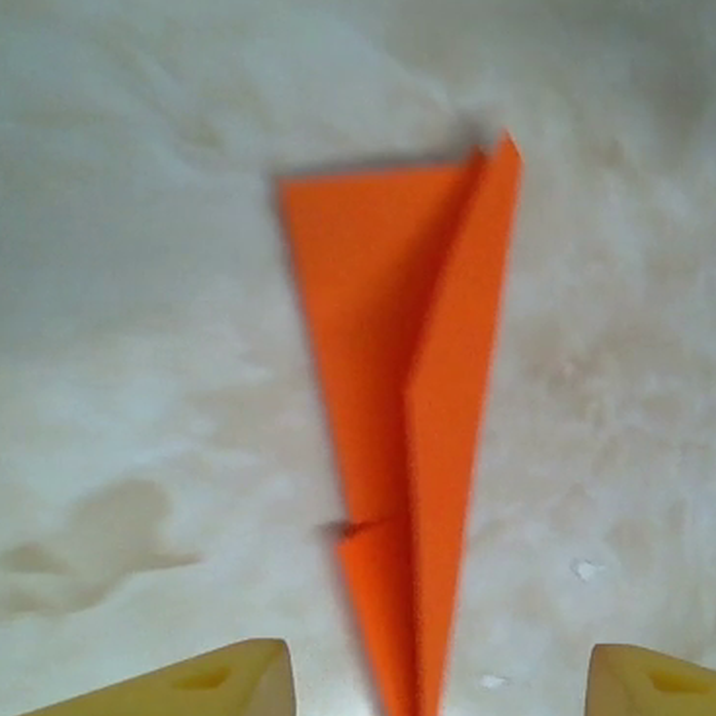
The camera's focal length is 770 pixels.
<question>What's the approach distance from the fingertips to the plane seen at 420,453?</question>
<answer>Something like 11.4 cm.</answer>
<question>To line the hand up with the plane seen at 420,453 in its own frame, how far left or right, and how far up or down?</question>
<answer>Shift 0.5 cm left and 3.3 cm down.</answer>
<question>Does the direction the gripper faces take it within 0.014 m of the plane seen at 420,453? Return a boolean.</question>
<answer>False</answer>
